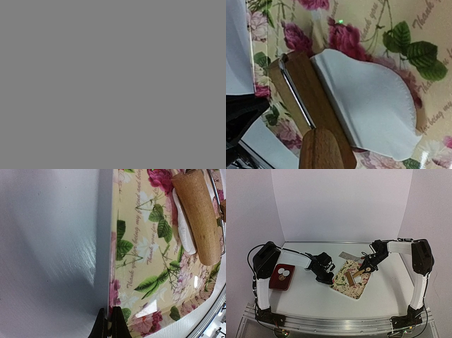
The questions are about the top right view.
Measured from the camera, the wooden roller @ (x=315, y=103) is 155 millimeters away.
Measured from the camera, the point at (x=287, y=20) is 166 millimeters away.
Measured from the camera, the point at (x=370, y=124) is 155 millimeters away.
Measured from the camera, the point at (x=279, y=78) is 147 millimeters away.
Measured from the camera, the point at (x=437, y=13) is 92 millimeters away.
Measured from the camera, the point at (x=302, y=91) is 148 millimeters away.
